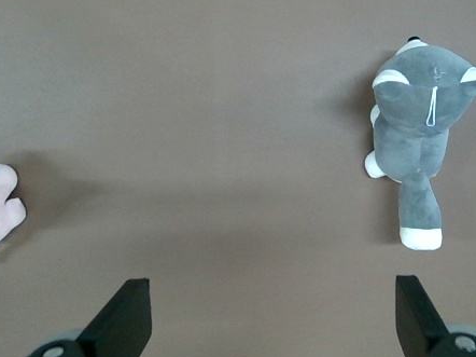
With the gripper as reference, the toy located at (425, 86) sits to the right.
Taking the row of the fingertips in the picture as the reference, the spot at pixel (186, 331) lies below it.
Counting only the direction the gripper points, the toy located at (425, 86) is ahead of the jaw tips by 32.3 cm.
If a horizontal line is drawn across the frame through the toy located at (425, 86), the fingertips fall below it.
